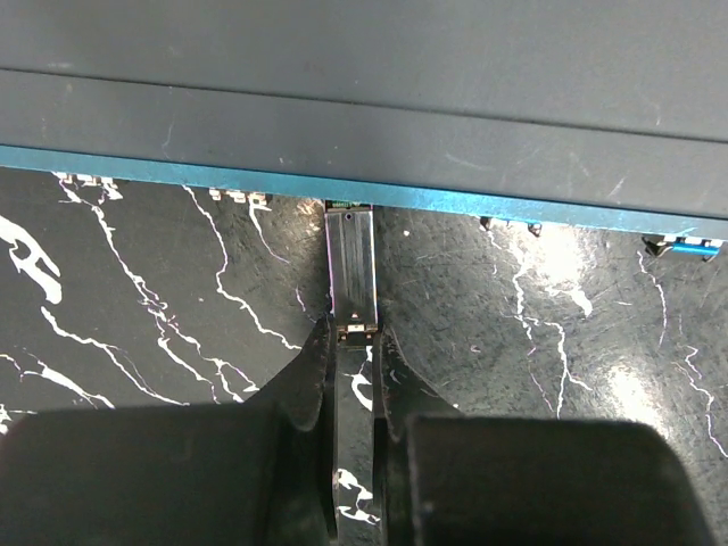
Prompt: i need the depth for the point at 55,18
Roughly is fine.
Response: Maybe 0.09 m.

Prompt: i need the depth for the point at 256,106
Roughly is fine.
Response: Maybe 0.09 m.

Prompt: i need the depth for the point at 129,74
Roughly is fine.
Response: Maybe 0.09 m.

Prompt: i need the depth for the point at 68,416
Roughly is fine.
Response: Maybe 0.03 m.

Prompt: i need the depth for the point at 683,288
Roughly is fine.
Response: Maybe 0.15 m.

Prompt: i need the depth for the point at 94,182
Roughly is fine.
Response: Maybe 0.14 m.

